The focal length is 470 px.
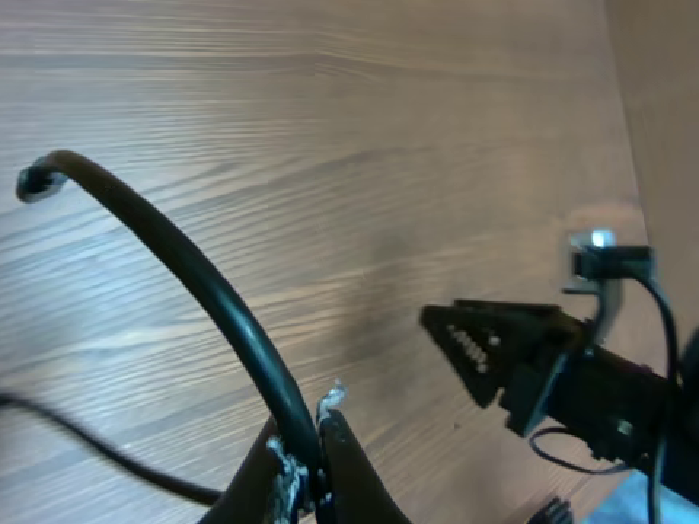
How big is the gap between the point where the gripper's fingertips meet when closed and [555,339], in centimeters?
24.5

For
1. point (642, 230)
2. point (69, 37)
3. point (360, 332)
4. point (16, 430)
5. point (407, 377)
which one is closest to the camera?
point (16, 430)

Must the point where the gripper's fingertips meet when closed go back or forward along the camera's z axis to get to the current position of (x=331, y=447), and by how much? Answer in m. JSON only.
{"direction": "back", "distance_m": 0.021}

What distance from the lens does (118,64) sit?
0.359 m

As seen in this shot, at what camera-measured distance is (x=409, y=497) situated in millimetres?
503

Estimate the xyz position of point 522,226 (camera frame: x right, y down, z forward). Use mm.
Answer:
(233, -48, 658)

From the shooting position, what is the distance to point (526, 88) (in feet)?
2.273

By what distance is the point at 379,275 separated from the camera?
0.501 m

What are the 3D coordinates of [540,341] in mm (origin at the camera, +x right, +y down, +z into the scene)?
(115, 48, 295)

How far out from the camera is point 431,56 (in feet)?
1.894

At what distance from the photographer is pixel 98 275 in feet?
1.111

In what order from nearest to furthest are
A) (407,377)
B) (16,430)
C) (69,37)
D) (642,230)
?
(16,430) → (69,37) → (407,377) → (642,230)

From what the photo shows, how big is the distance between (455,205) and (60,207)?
1.382 feet

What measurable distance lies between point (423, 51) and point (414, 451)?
18.05 inches

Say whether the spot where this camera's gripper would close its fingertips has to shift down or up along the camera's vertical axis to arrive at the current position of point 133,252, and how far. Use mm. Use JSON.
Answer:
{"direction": "up", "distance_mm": 41}

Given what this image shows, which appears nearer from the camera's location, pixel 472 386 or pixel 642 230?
pixel 472 386

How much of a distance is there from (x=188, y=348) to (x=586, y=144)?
2.291 feet

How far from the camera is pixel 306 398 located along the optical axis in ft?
1.442

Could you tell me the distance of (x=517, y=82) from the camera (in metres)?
0.681

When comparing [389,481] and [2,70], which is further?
[389,481]

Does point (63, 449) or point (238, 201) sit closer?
point (63, 449)

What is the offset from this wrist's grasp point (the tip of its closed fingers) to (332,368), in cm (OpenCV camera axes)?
(-0.9, 6.9, 36.2)

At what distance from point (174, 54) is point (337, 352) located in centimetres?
30.5

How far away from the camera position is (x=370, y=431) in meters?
0.479

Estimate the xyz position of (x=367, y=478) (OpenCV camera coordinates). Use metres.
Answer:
(0.002, 0.030, 0.065)

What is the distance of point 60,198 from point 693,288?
3.143 ft

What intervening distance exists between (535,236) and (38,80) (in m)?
0.603
